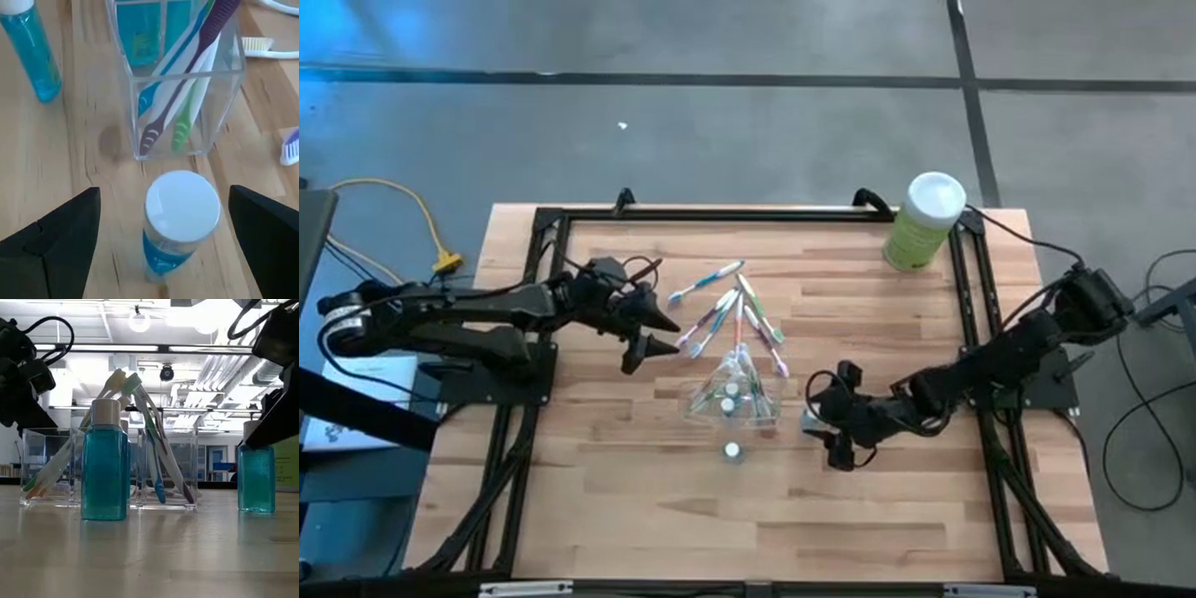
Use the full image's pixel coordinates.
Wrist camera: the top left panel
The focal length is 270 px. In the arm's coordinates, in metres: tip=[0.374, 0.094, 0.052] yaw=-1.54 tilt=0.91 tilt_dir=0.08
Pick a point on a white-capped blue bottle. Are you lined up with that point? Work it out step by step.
White-capped blue bottle: at (179, 220)
Spot straight below the gripper: (169, 194)
Gap right in the image ≈ 0.000 m
Gap up in the image ≈ -0.019 m
Image right, in the arm's axes = (cos(yaw), sin(yaw)) = (cos(-1.54), sin(-1.54)) = (0.031, -1.000)
Image up, in the arm's axes = (-sin(yaw), cos(yaw)) = (1.000, 0.031)
Move = gap right × image right + gap up × image up = 0.000 × (0.031, -1.000) + (-0.019) × (1.000, 0.031) = (-0.019, -0.001) m
New position = tip + move = (0.374, 0.094) + (-0.019, -0.001) = (0.355, 0.093) m
Length of the move = √((-0.019)² + (-0.001)²) = 0.019 m
Lined up (within 0.02 m)? 0.019 < 0.02, so yes
